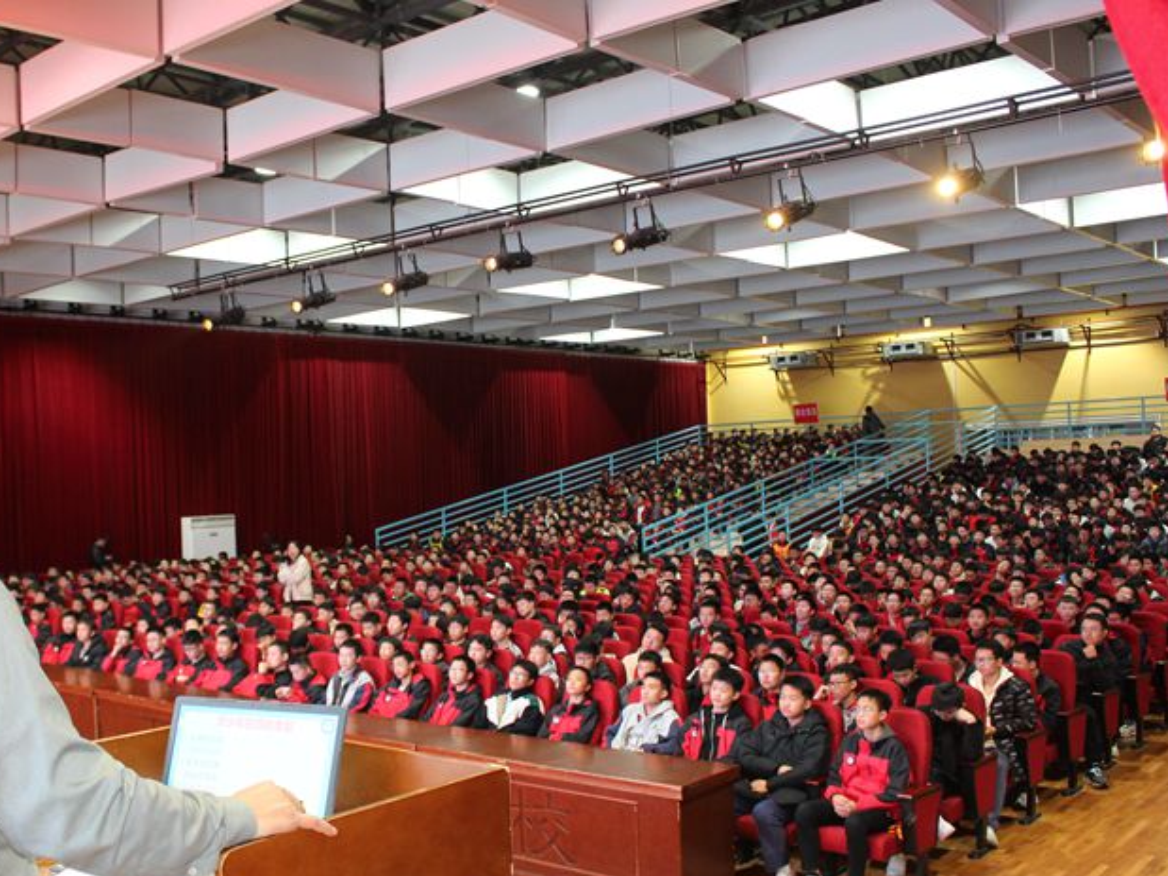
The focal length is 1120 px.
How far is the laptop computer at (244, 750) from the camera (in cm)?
202.0
